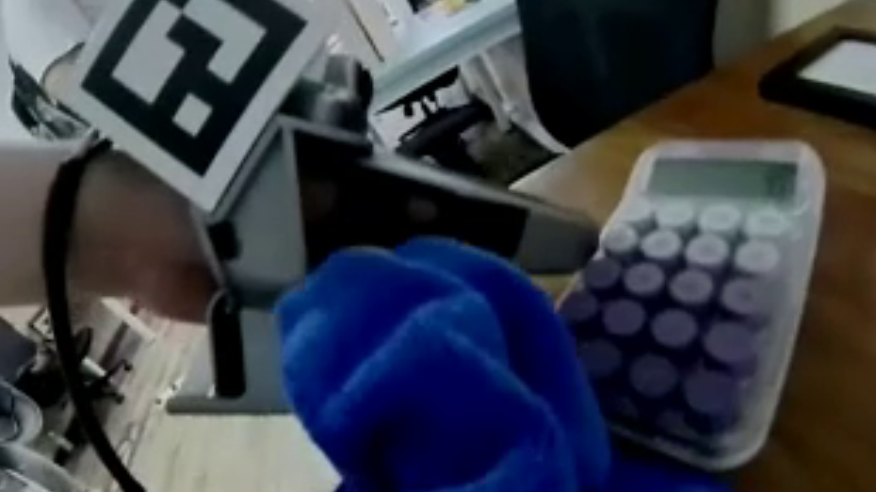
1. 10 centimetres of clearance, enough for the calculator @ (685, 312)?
Yes
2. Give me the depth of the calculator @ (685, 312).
14.9 centimetres
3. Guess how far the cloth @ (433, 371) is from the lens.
8.2 centimetres
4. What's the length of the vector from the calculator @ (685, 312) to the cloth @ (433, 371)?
10.7 centimetres
